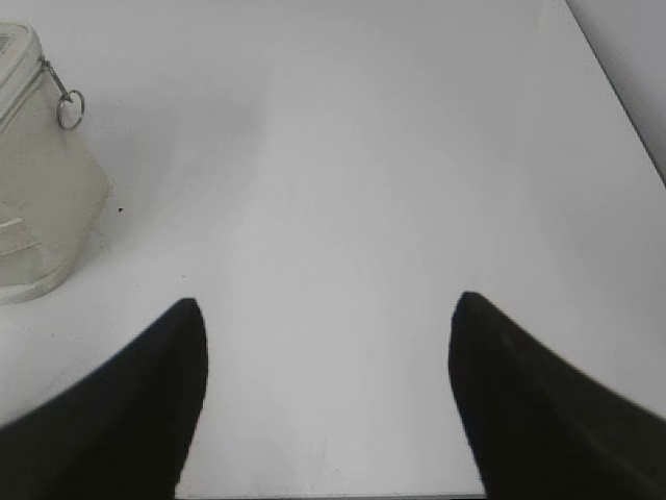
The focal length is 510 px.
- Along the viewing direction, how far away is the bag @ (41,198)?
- About 33.4cm.
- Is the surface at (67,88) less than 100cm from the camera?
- Yes.
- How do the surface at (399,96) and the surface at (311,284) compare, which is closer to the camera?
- The surface at (311,284).
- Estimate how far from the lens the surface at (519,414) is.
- About 8.5cm.
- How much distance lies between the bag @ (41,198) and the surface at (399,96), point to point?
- About 32.4cm.
